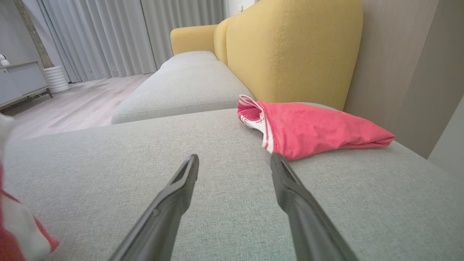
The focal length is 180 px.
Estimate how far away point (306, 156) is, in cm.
26.2
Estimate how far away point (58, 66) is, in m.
2.663
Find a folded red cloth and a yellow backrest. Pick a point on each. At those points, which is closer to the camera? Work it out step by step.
Folded red cloth: pixel (311, 128), depth ≈ 29.1 cm
Yellow backrest: pixel (290, 51), depth ≈ 54.2 cm
Comparison: 29.1 < 54.2
Closer to the camera: folded red cloth
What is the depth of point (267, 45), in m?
0.586
